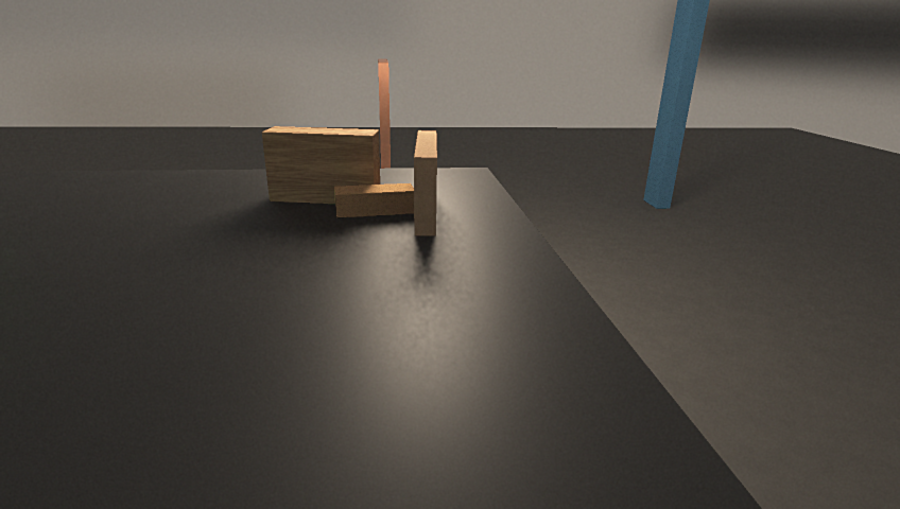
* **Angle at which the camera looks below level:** 23°
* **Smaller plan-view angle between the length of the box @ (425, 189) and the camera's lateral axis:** 88°
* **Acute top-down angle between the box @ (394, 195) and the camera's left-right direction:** 14°
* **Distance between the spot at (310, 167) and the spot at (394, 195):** 5.4in
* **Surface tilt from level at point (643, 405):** 0°
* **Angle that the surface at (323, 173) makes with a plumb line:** 0°
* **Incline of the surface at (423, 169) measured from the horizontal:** 90°
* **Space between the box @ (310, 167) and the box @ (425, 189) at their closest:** 2.3in
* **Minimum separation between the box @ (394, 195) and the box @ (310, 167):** 0.2in
